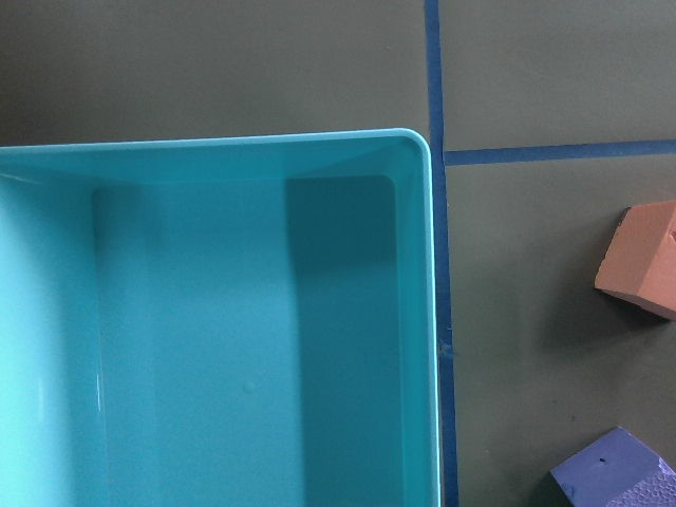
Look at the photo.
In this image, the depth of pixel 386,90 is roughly 13.6 inches.
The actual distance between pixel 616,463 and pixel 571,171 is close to 7.8 inches.
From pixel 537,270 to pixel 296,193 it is 7.0 inches.
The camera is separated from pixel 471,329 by 13.8 inches.
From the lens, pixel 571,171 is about 13.5 inches away.
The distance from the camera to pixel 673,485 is 11.5 inches.
